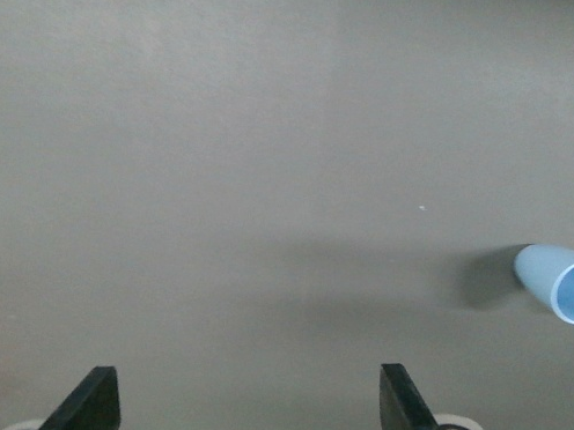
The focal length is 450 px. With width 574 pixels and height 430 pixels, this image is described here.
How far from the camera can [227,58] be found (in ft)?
1.71

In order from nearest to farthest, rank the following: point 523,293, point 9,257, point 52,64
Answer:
1. point 52,64
2. point 9,257
3. point 523,293

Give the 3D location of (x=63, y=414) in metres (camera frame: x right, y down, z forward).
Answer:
(-0.060, 0.054, 0.117)

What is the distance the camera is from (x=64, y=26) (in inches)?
19.81

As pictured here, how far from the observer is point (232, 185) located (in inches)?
21.72

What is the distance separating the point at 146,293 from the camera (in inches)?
22.61

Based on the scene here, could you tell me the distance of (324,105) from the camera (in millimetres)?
538

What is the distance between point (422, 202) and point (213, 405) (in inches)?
15.50

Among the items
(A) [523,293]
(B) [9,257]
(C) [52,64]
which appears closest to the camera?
(C) [52,64]

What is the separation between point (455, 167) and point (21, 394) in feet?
2.13

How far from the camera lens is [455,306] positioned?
603mm

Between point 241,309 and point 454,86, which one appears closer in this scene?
point 454,86

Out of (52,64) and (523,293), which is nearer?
(52,64)

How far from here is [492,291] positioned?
0.60m

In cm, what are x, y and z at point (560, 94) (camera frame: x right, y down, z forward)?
(33.4, -14.7, 55.1)

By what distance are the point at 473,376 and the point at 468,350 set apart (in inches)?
1.63

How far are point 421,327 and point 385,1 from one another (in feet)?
1.35

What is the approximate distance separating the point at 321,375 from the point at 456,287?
0.22 meters

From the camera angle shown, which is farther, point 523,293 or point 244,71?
point 523,293

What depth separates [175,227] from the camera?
1.832 feet

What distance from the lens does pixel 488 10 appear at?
526 mm

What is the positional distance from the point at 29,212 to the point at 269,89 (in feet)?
1.08

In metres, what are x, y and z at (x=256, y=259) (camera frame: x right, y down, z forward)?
(-0.039, 0.057, 0.573)
